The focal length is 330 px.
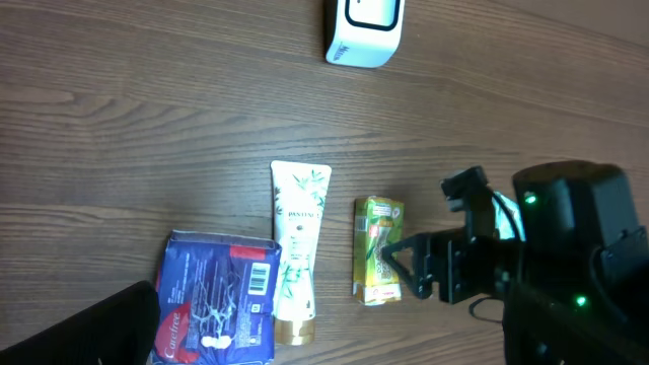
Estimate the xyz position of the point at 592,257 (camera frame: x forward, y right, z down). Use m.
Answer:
(0.229, 0.188, 0.051)

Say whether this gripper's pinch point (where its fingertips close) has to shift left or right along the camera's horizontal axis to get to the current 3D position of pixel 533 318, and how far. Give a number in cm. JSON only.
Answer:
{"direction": "right", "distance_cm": 5.0}

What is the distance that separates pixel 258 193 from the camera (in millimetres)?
412

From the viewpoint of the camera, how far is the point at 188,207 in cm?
38.6

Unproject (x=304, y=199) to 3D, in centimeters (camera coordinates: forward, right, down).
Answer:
(40.0, -2.6, 1.8)

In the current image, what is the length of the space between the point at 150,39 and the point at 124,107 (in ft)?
0.293

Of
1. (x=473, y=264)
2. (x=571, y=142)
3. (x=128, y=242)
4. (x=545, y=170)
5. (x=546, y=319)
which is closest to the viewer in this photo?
(x=546, y=319)

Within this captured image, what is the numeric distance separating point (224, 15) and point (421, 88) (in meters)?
0.293

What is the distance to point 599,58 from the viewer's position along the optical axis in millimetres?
626

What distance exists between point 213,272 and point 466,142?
41.2cm

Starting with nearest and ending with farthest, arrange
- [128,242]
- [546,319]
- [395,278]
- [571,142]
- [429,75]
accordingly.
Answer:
1. [546,319]
2. [128,242]
3. [395,278]
4. [429,75]
5. [571,142]

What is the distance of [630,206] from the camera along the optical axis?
234 mm

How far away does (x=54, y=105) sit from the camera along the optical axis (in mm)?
352

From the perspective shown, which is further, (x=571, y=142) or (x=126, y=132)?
(x=571, y=142)

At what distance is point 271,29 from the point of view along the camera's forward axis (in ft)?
1.419

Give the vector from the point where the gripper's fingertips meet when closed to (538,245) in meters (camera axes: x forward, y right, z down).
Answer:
(0.168, 0.173, 0.016)

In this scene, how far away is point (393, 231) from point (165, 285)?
269mm

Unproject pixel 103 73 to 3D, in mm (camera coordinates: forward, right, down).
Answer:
(369, -252, -125)

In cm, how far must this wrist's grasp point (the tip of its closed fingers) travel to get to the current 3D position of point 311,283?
29.9

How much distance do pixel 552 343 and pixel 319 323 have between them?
1.271 ft

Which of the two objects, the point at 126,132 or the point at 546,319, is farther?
the point at 126,132

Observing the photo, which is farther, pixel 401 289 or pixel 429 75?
pixel 429 75

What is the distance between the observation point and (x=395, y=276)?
41.9 cm

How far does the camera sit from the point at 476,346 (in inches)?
19.36

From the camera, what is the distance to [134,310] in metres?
0.084

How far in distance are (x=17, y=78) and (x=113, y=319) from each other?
0.411 meters

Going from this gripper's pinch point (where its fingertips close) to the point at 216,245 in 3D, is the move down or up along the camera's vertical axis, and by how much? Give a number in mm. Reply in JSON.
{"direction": "down", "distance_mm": 30}
